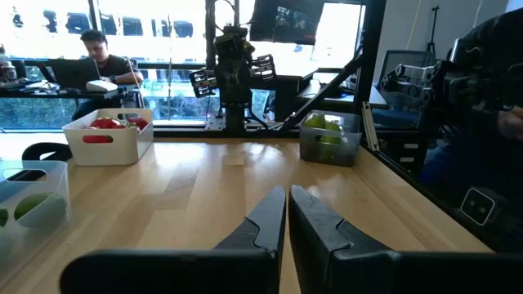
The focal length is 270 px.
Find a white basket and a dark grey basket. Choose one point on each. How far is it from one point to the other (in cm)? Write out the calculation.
White basket: pixel (120, 152), depth ≈ 55.6 cm
Dark grey basket: pixel (337, 154), depth ≈ 59.7 cm
Offset in the image plane ≈ 46.8 cm
Depth offset = 59.7 − 55.6 = 4.1 cm
Total distance = √(offset in the image plane² + depth offset²) = √(46.8² + 4.1²) = 47.0 cm
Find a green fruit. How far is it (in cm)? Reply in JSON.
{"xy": [315, 122], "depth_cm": 65.8}
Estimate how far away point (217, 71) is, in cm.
56.2
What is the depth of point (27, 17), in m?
2.98
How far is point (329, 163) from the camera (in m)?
0.61
